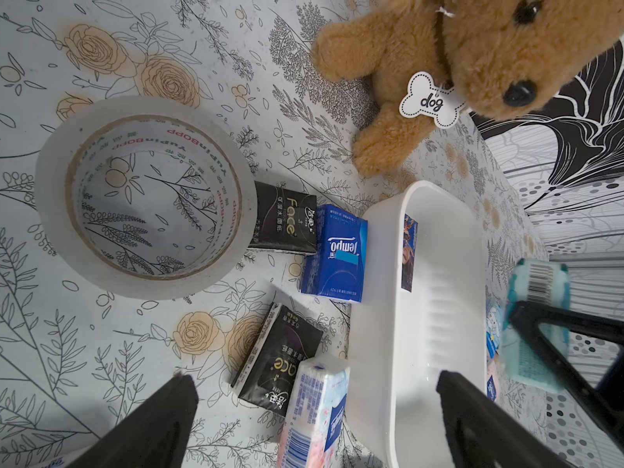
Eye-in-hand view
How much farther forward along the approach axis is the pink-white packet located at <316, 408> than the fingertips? 4.6 centimetres
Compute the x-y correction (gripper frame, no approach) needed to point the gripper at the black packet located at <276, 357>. Left: 2.5 centimetres / down: 6.9 centimetres
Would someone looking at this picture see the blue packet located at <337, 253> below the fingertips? No
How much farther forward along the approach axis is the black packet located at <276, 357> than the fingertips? 6.9 centimetres
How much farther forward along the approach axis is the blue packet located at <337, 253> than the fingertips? 13.1 centimetres
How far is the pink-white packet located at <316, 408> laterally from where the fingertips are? Right: 0.4 centimetres
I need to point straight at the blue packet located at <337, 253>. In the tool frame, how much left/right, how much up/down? Right: 2.2 centimetres / down: 2.6 centimetres
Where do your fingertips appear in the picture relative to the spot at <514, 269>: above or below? Below
